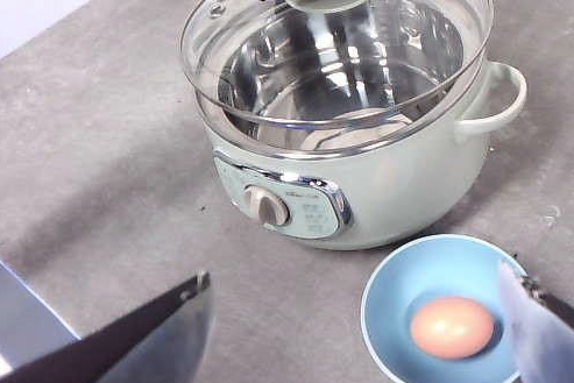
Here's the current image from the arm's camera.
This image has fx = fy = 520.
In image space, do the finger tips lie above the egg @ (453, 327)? Yes
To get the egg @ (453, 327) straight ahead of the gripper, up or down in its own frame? Down
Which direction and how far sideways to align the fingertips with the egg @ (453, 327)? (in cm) Right 6.5cm
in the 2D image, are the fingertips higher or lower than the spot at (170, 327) Higher
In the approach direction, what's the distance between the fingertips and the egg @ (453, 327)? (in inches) 7.5in
